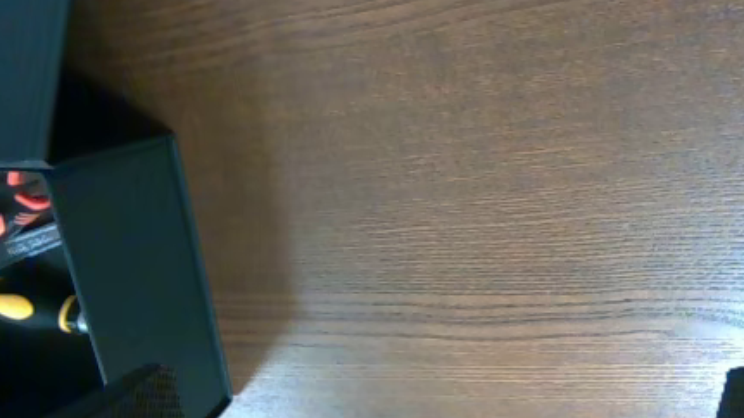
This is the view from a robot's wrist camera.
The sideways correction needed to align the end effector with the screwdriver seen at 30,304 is 10.3 inches left.
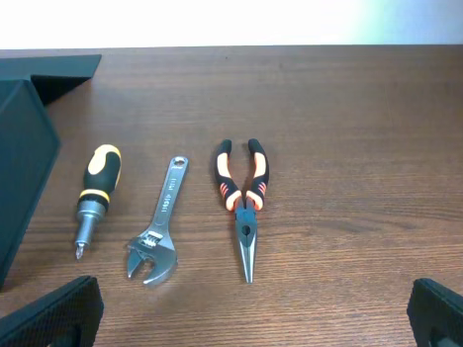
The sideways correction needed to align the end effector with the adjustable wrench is 3.3 inches left.
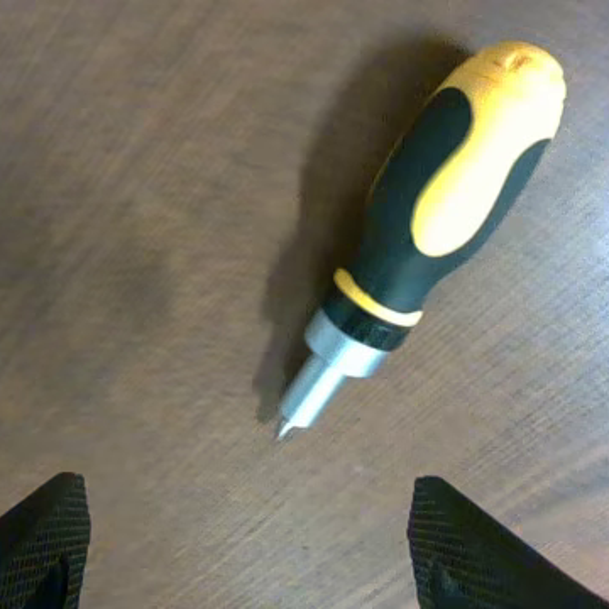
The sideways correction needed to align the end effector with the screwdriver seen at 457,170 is 1.9 inches right.
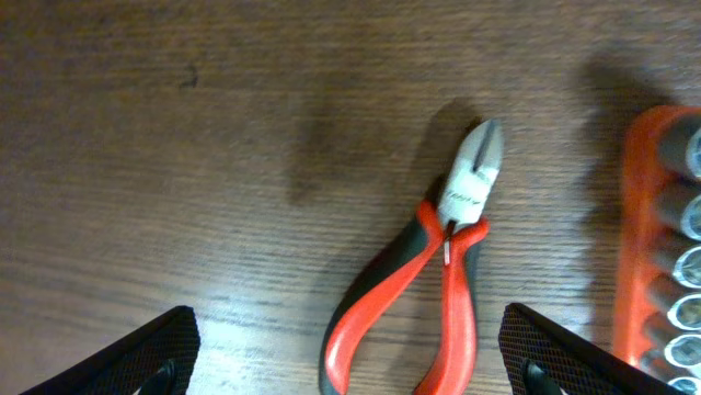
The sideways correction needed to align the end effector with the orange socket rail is 3.2 inches right.
